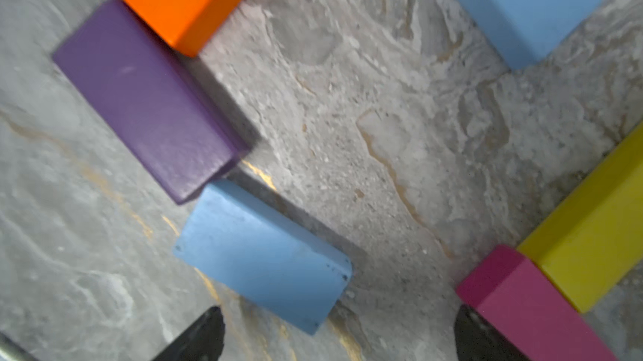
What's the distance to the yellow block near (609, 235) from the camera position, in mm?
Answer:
The yellow block near (609, 235) sits 95 millimeters from the camera.
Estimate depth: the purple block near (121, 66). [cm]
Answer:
The distance from the camera to the purple block near (121, 66) is 8.2 centimeters.
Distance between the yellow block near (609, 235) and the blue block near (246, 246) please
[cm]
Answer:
The actual distance between the yellow block near (609, 235) and the blue block near (246, 246) is close to 13.5 centimeters.
